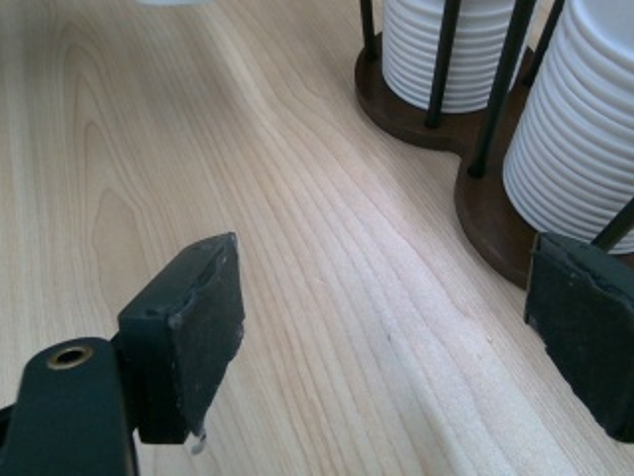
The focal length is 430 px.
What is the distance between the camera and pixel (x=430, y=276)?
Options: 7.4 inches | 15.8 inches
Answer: 7.4 inches
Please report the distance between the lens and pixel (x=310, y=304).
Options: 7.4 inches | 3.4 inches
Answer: 7.4 inches
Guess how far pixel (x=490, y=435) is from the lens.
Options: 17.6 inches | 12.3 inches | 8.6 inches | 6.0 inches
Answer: 6.0 inches
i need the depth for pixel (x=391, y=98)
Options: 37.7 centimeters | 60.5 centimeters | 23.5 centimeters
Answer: 23.5 centimeters
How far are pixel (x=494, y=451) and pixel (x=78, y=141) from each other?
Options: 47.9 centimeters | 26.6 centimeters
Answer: 26.6 centimeters
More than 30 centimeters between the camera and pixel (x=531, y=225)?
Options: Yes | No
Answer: No
